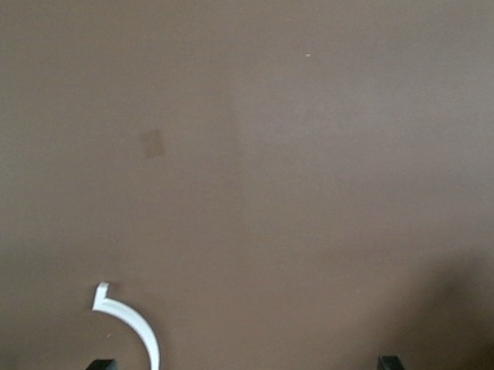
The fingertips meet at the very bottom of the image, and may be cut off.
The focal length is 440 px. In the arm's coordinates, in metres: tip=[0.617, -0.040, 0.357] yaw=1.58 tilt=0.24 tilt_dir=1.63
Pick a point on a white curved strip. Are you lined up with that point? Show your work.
White curved strip: pixel (104, 304)
Spot straight below the gripper: (196, 233)
Gap right in the image: about -0.104 m
Gap up in the image: about -0.072 m
Image right, in the arm's axes = (cos(yaw), sin(yaw)) = (cos(1.58), sin(1.58)) = (-0.009, 1.000)
Image up, in the arm's axes = (-sin(yaw), cos(yaw)) = (-1.000, -0.009)
Move = gap right * image right + gap up * image up = -0.104 * (-0.009, 1.000) + (-0.072) * (-1.000, -0.009) = (0.073, -0.103) m
Target = tip + move = (0.617, -0.040) + (0.073, -0.103) = (0.690, -0.143) m
Length of the move = sqrt(0.073^2 + (-0.103)^2) = 0.126 m
Lined up (within 0.02 m)? 0.126 >= 0.02, so no
